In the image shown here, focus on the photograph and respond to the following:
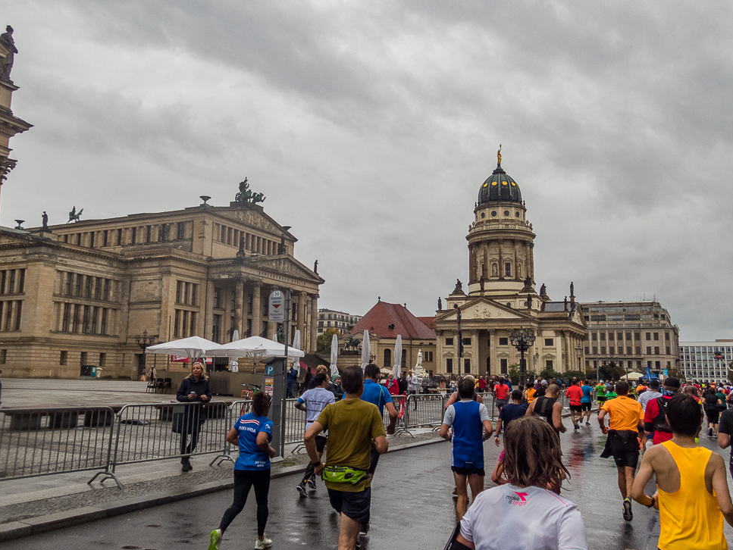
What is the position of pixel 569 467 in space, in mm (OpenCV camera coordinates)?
(4226, 4020, 13653)

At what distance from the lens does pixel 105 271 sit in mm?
64859

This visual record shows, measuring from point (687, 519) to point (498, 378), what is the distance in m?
28.8

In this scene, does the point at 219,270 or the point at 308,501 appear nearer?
the point at 308,501

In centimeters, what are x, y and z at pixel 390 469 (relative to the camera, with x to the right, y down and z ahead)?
(48, 388, 1294)

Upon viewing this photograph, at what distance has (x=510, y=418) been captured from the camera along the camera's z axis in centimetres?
971

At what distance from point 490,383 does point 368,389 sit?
50765mm

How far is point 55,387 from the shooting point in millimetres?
37700

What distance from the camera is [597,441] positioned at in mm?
19906

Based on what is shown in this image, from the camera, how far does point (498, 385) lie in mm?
25856

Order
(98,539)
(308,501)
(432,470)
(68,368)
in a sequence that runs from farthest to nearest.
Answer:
(68,368), (432,470), (308,501), (98,539)

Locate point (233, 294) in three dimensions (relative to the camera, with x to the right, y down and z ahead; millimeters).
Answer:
(-15027, 2188, 72545)

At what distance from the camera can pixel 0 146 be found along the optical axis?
85.8 feet

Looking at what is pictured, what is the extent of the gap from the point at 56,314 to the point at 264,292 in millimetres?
23000

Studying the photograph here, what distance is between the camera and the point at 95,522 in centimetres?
785

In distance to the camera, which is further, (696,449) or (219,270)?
(219,270)

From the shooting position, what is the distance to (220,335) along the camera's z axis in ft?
235

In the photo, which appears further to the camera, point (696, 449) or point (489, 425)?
point (489, 425)

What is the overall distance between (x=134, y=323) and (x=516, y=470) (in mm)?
67256

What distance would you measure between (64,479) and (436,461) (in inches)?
300

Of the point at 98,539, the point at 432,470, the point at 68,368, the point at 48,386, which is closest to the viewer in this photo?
the point at 98,539

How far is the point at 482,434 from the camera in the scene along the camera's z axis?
772 cm

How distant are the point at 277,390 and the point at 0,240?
58234mm
